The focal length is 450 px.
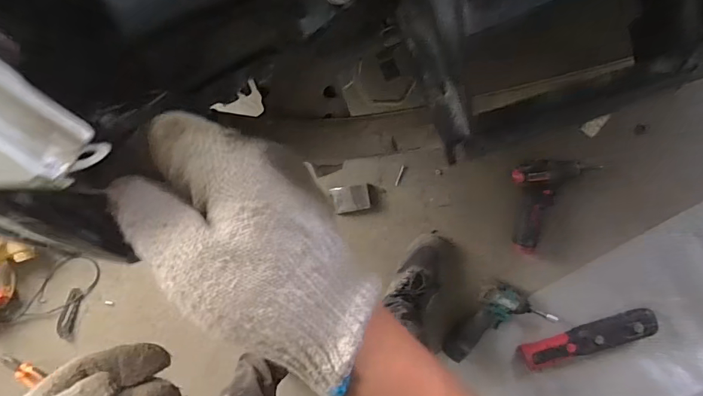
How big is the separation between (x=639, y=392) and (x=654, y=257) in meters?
0.313

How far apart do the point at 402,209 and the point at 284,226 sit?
89.2cm

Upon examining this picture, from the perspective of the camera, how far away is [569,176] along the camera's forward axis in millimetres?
988

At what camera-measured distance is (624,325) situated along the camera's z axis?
102.0cm

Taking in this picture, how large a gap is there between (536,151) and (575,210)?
0.158 m

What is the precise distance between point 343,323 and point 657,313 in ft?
3.615

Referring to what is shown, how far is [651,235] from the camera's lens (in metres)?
0.993

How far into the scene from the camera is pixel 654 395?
102.3cm

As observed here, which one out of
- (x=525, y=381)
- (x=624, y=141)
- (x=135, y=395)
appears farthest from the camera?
(x=525, y=381)

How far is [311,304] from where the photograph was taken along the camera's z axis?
0.168 meters

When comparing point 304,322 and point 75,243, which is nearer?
point 304,322

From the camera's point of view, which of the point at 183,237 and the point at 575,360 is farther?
the point at 575,360

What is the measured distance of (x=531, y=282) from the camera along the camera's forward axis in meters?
1.039

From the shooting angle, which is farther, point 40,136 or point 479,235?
point 479,235

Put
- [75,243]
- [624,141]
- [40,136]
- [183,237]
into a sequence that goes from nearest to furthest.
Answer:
[40,136] → [183,237] → [75,243] → [624,141]

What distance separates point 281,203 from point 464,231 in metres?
0.911

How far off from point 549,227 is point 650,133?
0.946 ft

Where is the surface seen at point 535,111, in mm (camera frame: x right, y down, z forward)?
(76, -36, 185)

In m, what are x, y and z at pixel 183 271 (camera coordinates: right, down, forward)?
(-0.061, 0.027, 0.162)

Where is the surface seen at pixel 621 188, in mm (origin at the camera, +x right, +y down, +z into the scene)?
(591, -22, 983)

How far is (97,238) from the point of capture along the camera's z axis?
0.654ft

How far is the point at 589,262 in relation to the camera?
102.1 centimetres

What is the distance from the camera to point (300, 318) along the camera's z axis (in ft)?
0.545
